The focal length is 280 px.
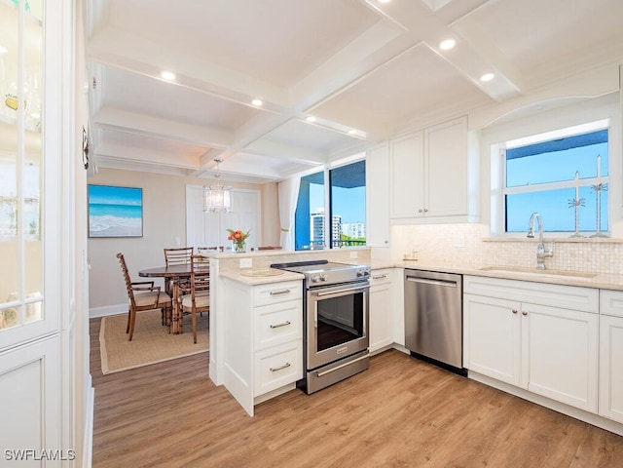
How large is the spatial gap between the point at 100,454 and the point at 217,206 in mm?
3215

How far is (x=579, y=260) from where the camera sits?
92.7 inches

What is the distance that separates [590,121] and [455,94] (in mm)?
1064

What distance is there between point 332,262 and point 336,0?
87.3 inches

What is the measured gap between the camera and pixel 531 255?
263 cm

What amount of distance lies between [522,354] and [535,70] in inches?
88.6

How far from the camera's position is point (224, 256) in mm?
2463

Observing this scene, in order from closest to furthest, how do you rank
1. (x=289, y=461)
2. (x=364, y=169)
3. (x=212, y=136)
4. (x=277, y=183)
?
1. (x=289, y=461)
2. (x=212, y=136)
3. (x=364, y=169)
4. (x=277, y=183)

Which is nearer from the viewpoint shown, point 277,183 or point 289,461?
point 289,461

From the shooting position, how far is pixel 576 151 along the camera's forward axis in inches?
98.7

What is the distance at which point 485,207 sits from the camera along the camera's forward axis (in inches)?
113

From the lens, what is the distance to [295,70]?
2.32 meters

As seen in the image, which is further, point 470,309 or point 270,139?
point 270,139

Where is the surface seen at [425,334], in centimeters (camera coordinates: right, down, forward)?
(113, 99, 279)

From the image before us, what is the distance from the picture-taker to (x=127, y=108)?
2.96 metres

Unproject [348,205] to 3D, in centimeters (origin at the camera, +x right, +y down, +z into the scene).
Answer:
(60, -47, 466)

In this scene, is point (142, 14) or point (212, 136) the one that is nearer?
point (142, 14)

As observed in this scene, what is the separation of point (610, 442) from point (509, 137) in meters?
2.44

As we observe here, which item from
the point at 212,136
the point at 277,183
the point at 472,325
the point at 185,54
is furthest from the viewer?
the point at 277,183

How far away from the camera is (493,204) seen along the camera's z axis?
9.55 ft

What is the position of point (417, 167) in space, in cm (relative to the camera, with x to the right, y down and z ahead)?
(116, -74, 312)

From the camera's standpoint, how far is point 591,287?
6.06 ft

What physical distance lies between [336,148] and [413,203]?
1.72 metres
